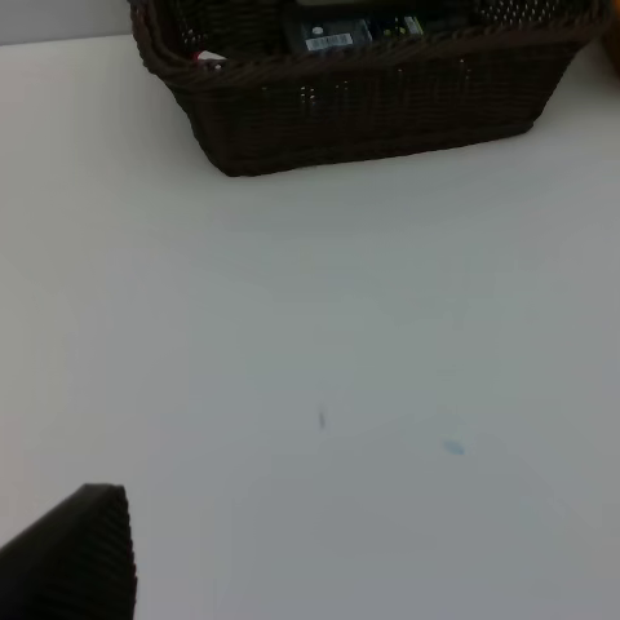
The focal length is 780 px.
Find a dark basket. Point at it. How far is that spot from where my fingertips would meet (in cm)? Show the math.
Where the fingertips would meet: at (382, 505), depth ≈ 12.4 cm
Dark basket: at (367, 102), depth ≈ 50.4 cm
Ahead = object depth − fingertip depth = 50.4 − 12.4 = 38.0 cm
Right of the fingertips ≈ 0.1 cm
Down from the fingertips ≈ -16.6 cm
Total distance = √(ahead² + right² + down²) = √(38.0² + 0.1² + (-16.6)²) = 41.5 cm
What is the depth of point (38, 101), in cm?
57.9
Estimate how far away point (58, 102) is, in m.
0.579
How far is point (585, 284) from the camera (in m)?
0.497
